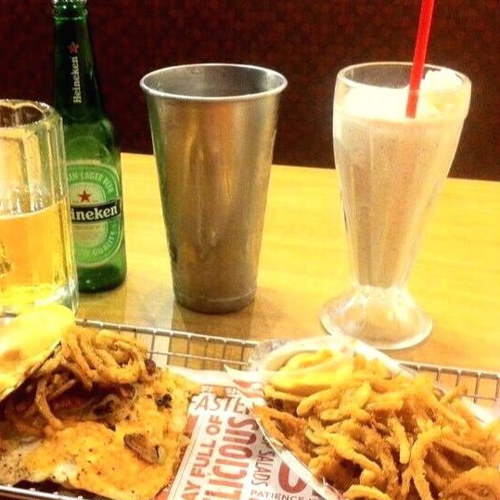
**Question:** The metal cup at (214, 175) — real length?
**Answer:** About 16.7 cm.

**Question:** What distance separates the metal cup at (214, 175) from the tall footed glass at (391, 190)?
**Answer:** About 11.7 cm.

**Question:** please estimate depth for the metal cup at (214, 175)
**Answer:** About 76.9 cm.

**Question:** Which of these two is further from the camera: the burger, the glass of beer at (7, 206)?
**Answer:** The glass of beer.

